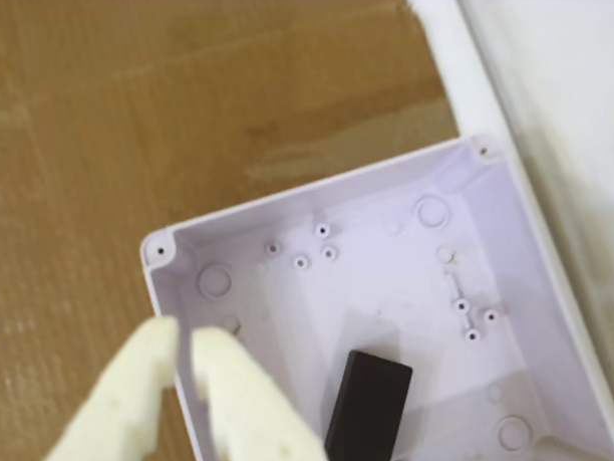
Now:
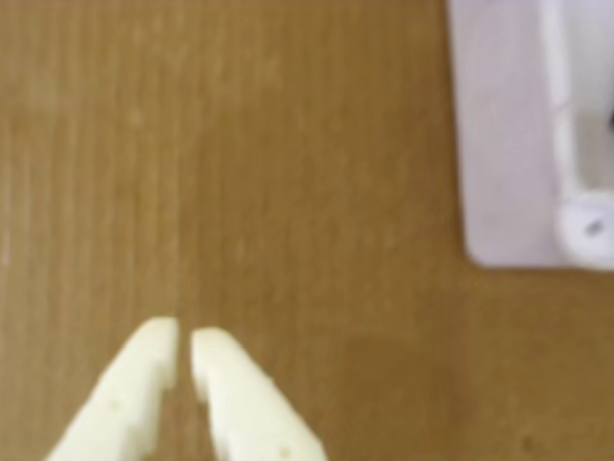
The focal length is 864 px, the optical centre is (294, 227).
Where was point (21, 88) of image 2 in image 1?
out of view
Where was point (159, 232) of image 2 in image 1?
out of view
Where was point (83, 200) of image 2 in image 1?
out of view
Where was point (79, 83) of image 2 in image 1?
out of view
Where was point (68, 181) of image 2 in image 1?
out of view
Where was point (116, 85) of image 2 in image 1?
out of view
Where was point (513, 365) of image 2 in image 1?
out of view
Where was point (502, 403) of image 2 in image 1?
out of view
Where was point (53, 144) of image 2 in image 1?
out of view
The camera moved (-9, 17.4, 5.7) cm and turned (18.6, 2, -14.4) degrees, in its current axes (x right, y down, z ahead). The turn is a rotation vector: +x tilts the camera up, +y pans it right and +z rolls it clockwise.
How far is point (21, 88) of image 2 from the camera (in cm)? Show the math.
In image 1: out of view, so can't triangulate
Depth by eye ≈ 17.7 cm
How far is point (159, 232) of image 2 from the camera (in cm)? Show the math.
In image 1: out of view, so can't triangulate
Depth by eye ≈ 16.7 cm
